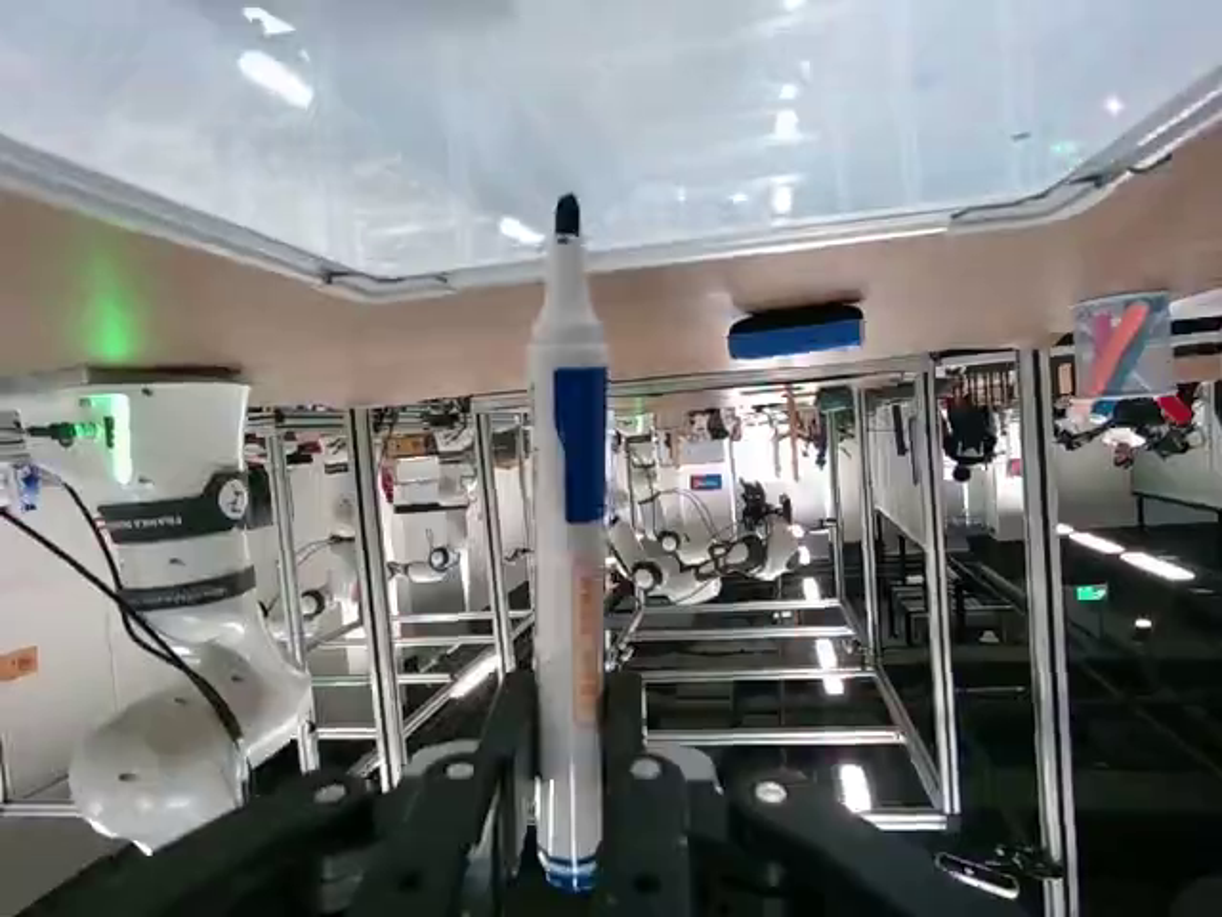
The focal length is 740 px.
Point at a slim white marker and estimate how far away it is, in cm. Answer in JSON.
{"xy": [571, 574], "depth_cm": 13.3}
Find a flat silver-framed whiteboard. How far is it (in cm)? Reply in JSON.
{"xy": [631, 113], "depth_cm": 17.8}
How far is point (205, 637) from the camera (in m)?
0.683
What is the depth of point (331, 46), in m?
0.136
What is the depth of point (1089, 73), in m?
0.175
